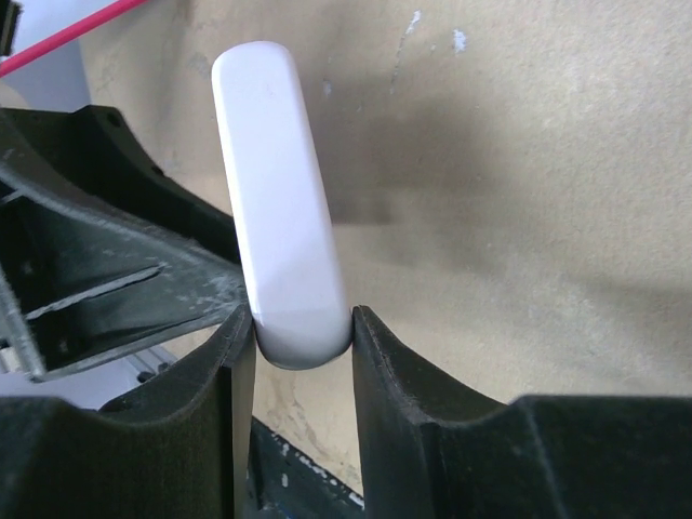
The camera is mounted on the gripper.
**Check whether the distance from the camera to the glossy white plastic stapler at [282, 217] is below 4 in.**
Nope

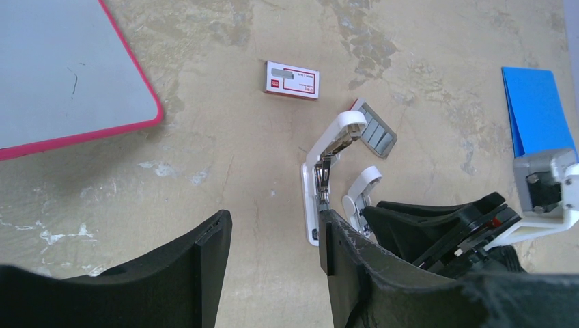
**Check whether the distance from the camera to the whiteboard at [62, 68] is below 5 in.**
Nope

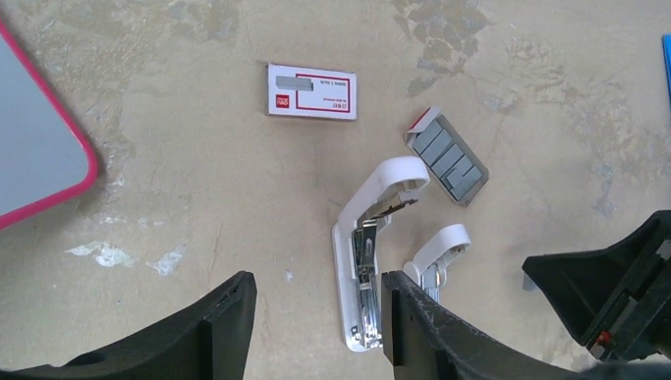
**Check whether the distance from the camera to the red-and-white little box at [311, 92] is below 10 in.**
Nope

